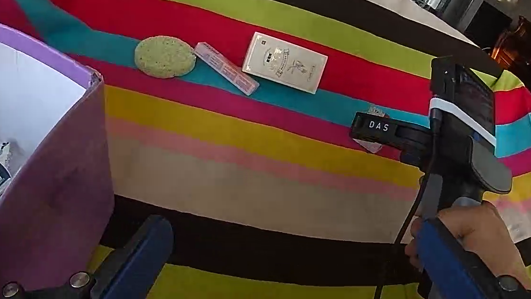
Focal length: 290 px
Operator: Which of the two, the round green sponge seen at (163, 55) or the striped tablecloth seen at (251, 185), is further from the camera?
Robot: round green sponge
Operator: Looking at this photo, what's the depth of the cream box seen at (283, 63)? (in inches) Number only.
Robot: 13.7
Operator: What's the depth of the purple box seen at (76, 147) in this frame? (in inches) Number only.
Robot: 4.0
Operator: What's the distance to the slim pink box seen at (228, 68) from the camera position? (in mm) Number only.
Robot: 334
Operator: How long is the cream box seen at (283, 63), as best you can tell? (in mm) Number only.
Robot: 96
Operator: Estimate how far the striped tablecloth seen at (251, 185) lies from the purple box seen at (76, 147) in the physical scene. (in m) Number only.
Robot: 0.164
